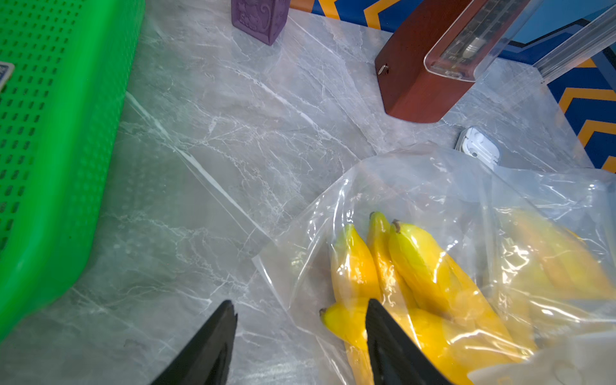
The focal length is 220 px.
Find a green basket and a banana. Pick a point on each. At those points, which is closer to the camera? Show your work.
Green basket: pixel (56, 165), depth ≈ 9.2 cm
Banana: pixel (354, 270), depth ≈ 16.0 cm
Depths: 9.2 < 16.0
Answer: green basket
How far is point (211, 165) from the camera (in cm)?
20.7
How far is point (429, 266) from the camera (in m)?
0.155
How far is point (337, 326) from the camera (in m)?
0.149
